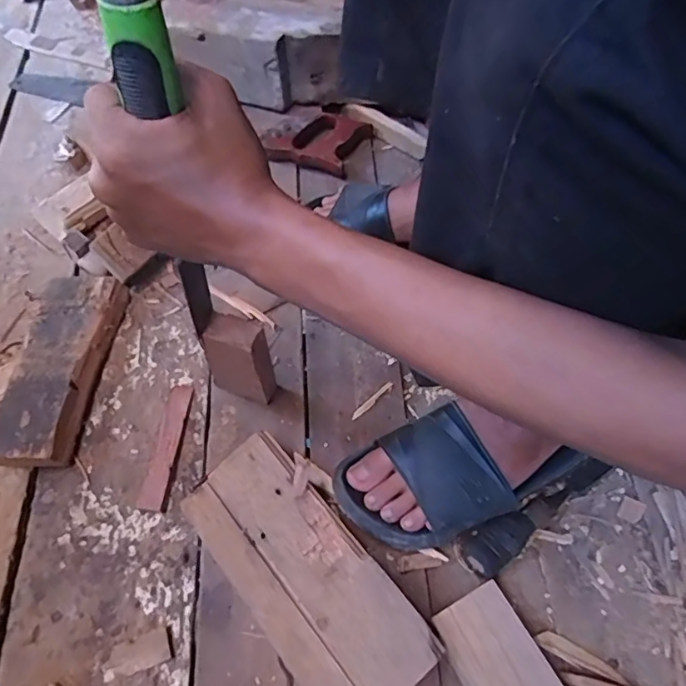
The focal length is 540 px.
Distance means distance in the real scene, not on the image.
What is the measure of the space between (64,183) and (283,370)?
0.428m

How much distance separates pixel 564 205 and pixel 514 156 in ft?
0.087

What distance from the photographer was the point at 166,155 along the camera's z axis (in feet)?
0.934

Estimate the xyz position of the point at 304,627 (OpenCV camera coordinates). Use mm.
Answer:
(-32, 234, 436)

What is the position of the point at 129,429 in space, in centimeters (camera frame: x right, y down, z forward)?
(-22.8, 9.3, 56.6)

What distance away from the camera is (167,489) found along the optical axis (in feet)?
1.740

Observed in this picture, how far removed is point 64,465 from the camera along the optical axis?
1.780ft

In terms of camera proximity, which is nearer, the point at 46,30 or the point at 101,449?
the point at 101,449

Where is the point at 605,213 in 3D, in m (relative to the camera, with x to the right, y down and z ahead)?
(0.094, -0.046, 0.197)

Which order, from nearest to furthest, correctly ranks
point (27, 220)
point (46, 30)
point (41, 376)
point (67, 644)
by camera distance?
point (67, 644)
point (41, 376)
point (27, 220)
point (46, 30)

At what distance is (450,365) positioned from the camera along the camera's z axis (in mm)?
277

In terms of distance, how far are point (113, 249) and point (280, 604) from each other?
0.430 meters

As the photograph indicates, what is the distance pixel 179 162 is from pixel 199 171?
1.1 centimetres

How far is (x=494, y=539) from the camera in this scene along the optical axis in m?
0.478

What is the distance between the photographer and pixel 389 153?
30.37 inches

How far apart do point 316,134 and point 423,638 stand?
2.107 ft

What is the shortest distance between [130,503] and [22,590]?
0.119 m

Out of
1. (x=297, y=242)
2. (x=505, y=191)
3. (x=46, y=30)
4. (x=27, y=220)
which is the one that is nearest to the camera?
(x=505, y=191)

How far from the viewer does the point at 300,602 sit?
0.433m

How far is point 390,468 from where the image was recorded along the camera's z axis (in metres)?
0.508

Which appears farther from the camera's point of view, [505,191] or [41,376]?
[41,376]

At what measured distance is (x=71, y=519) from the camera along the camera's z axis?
51.9 centimetres

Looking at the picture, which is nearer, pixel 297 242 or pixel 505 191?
pixel 505 191
